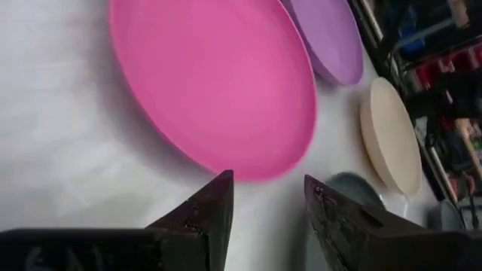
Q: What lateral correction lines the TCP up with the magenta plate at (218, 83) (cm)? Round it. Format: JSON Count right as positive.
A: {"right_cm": -3}
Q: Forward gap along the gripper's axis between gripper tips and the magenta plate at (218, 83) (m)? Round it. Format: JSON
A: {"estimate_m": 0.13}
